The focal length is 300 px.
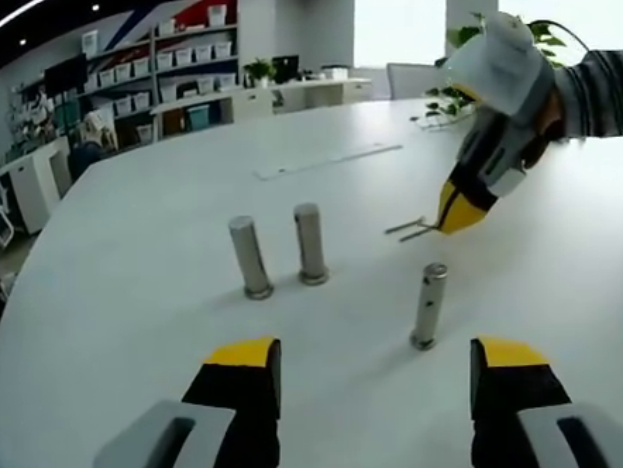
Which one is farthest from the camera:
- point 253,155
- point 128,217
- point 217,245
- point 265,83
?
point 265,83

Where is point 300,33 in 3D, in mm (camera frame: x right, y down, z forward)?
(-365, -3721, 4712)

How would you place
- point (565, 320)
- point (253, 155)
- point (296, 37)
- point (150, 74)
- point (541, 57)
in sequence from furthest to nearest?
1. point (296, 37)
2. point (150, 74)
3. point (253, 155)
4. point (565, 320)
5. point (541, 57)

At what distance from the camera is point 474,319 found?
0.19m

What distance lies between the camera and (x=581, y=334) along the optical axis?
143 millimetres

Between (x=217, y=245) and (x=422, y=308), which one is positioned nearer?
(x=422, y=308)

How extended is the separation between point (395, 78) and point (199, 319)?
1.66 m

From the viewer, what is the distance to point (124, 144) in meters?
4.00

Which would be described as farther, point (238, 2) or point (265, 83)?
point (238, 2)

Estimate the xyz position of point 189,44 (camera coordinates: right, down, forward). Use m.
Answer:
(-2.163, -2.972, 3.893)

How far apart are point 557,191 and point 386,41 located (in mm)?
3804

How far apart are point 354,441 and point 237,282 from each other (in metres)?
0.16

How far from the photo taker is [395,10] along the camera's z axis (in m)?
2.88

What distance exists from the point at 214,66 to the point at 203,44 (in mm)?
472

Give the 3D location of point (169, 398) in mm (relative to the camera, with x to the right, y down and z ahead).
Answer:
(-96, 105, 157)

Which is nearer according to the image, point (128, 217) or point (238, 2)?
point (128, 217)

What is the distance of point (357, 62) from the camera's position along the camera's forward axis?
12.695 feet

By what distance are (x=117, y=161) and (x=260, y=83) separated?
2625 millimetres

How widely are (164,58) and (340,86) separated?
3.01m

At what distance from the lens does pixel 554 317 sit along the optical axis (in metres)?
0.16

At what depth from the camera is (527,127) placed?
0.17m

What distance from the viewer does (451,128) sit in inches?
27.21

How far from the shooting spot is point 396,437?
127 millimetres
